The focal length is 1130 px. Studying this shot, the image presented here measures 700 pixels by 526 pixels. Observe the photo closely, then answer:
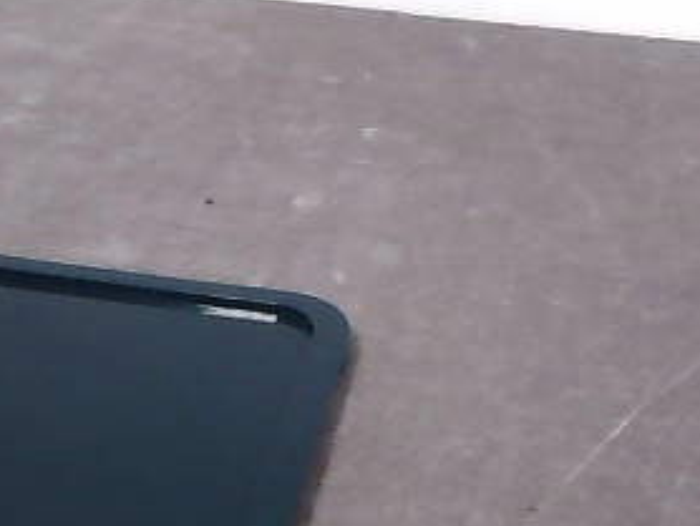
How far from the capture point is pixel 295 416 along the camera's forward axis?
1.119 feet

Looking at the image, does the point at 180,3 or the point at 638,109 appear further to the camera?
the point at 180,3

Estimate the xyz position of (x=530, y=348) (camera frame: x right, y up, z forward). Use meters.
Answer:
(0.063, -0.030, 0.396)

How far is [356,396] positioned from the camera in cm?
36.3

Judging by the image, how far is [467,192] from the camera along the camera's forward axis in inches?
19.87

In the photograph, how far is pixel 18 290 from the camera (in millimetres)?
398

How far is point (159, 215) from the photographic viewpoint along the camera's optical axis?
0.47 m

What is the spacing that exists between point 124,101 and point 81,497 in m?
0.30

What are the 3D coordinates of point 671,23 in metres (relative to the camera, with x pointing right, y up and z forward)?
(0.198, 0.147, 0.720)

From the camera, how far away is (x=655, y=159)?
55.1cm

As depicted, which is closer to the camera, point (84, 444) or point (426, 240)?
point (84, 444)

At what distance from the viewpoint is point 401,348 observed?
1.278ft

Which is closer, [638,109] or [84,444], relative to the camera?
[84,444]

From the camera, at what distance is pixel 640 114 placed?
0.60m

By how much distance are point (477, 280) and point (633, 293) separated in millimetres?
59

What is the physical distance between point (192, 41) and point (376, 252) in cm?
26.2

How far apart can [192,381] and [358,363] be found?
0.189 feet

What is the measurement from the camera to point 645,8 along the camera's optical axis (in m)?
0.72

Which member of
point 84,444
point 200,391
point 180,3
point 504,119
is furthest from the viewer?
point 180,3

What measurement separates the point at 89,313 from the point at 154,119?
18.6 centimetres

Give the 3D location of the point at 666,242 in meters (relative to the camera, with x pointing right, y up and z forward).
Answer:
(0.130, 0.008, 0.475)

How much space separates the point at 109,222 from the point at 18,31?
24.6 centimetres

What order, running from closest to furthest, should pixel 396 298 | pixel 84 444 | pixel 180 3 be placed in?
1. pixel 84 444
2. pixel 396 298
3. pixel 180 3
